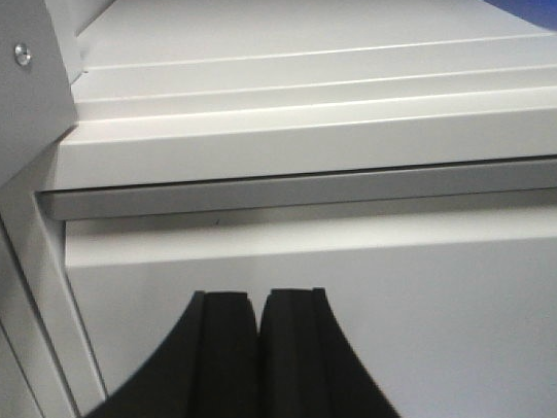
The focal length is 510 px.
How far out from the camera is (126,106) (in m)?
0.237

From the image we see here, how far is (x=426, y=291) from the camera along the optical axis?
0.269m

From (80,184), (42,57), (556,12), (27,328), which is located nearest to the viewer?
(42,57)

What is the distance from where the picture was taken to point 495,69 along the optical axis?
24.6 centimetres

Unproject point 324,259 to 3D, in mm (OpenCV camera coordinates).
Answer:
(23, 26, 257)

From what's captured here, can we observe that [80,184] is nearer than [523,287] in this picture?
Yes

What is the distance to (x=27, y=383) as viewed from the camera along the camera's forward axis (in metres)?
0.308

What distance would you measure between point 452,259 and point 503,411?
131 millimetres

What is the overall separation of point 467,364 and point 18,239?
0.253 metres

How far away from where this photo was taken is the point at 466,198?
0.256 m

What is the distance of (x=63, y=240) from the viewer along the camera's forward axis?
25.8 cm

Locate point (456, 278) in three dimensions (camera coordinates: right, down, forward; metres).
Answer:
(0.090, 0.035, 0.265)

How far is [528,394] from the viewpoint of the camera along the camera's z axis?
12.48 inches

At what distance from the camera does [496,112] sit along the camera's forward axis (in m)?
0.220

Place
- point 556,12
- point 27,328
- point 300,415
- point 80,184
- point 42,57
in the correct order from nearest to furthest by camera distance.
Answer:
point 300,415
point 42,57
point 80,184
point 27,328
point 556,12

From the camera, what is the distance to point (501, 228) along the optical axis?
0.255 m

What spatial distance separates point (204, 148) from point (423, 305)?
0.143 metres

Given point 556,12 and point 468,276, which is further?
point 556,12

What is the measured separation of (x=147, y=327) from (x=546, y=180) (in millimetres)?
213

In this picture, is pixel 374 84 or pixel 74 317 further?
pixel 74 317

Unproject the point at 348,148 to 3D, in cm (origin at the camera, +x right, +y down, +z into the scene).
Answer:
(3.1, -2.7, 22.5)

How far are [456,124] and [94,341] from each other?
0.220 meters

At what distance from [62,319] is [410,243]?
7.39 inches
